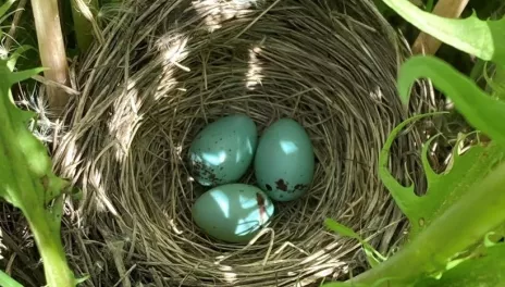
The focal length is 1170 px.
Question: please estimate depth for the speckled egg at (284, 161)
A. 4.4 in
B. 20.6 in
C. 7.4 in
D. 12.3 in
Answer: D

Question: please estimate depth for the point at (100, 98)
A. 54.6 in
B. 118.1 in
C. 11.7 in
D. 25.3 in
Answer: C

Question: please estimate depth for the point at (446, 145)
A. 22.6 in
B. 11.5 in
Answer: B

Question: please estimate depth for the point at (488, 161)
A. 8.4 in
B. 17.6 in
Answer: A

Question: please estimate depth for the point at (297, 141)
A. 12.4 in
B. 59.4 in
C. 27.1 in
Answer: A

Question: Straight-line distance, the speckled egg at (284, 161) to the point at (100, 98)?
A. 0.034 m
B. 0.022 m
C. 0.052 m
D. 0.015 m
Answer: C

